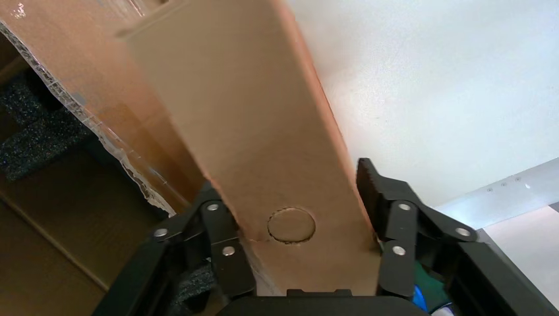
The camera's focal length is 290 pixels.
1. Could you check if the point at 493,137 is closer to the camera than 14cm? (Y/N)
N
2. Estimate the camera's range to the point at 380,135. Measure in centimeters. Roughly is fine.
approx. 34cm
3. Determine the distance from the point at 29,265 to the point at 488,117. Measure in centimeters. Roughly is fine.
approx. 56cm
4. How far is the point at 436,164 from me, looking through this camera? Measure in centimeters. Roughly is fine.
approx. 36cm
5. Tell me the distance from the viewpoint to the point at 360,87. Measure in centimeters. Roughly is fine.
approx. 31cm
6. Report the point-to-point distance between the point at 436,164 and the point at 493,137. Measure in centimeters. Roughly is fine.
approx. 7cm
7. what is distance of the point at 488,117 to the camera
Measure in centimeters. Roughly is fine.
approx. 32cm
